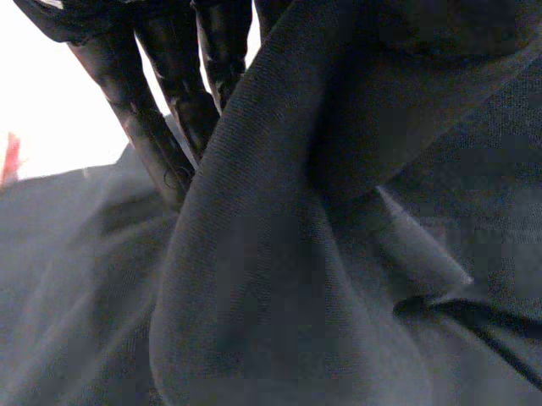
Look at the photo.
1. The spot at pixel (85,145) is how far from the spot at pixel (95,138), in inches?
0.8 in
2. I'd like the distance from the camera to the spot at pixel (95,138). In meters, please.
0.454 m
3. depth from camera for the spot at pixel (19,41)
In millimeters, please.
562 mm
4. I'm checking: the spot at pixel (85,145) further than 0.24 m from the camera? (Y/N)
Y
